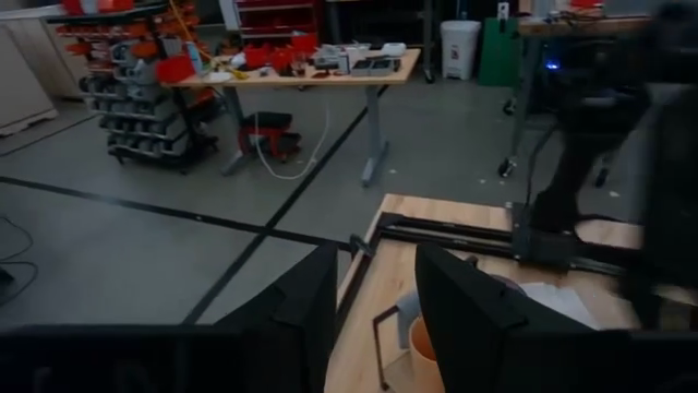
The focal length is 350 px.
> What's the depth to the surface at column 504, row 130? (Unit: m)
The depth is 3.277 metres.
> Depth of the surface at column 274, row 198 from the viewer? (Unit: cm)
It's 272.8 centimetres away.
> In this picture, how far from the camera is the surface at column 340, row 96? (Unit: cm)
It's 443.6 centimetres away.
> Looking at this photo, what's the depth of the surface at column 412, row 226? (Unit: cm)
Maybe 90.4 centimetres.
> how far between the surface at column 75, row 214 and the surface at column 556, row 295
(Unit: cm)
My estimate is 335.5 centimetres.
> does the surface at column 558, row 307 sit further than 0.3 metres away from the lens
Yes
